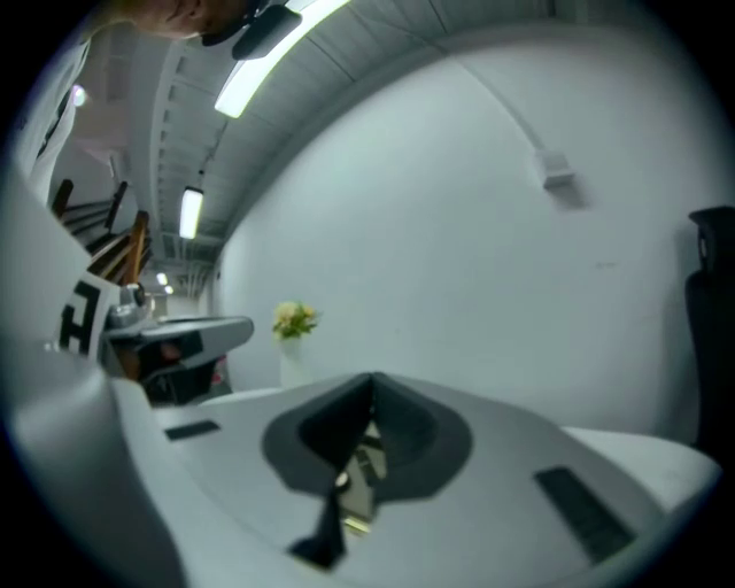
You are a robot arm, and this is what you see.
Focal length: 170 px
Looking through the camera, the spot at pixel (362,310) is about 59.0 cm away.
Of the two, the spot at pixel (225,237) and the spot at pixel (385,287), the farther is the spot at pixel (225,237).
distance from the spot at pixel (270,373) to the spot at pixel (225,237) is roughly 273.5 cm
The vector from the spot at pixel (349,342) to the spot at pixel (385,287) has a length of 24.6 cm.
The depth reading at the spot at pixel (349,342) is 61.5 cm.
